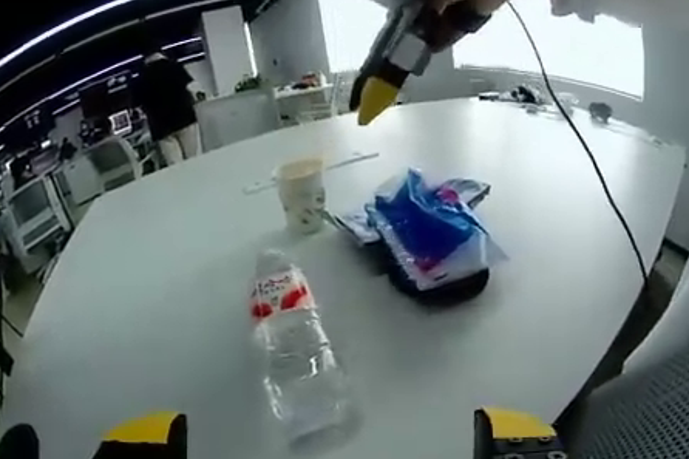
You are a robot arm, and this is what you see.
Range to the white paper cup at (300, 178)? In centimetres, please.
37 centimetres.

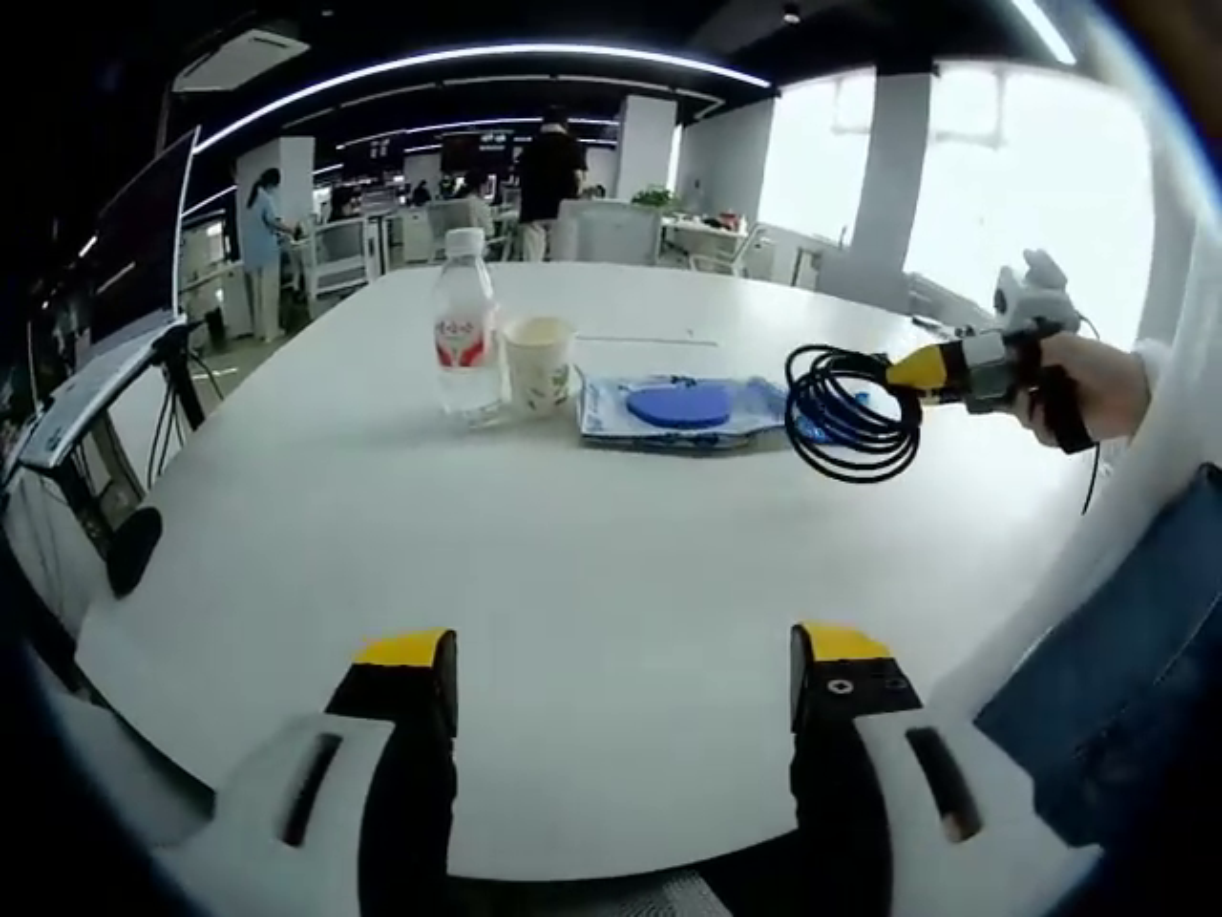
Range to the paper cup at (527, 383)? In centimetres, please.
34 centimetres.

